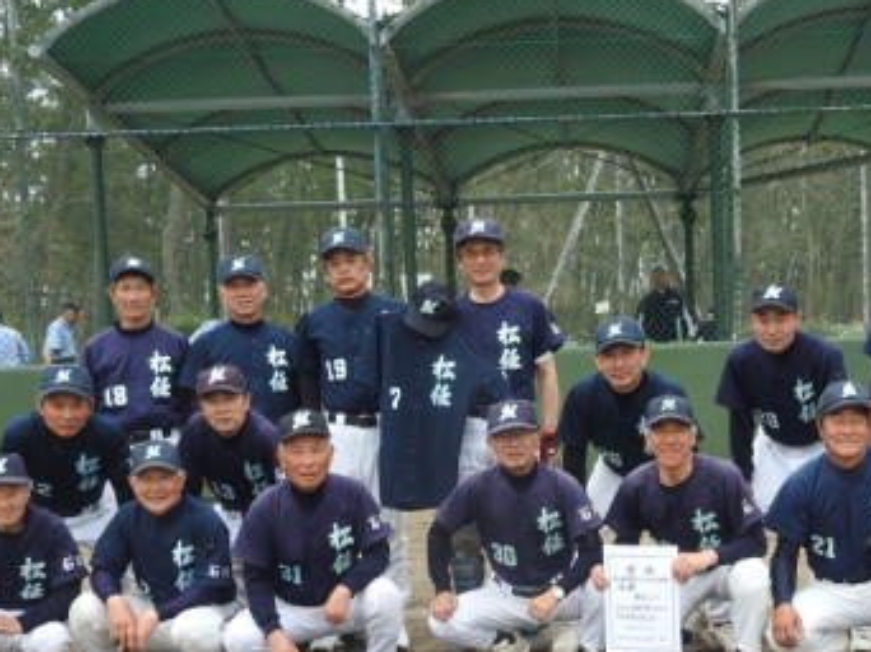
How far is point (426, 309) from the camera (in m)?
5.635
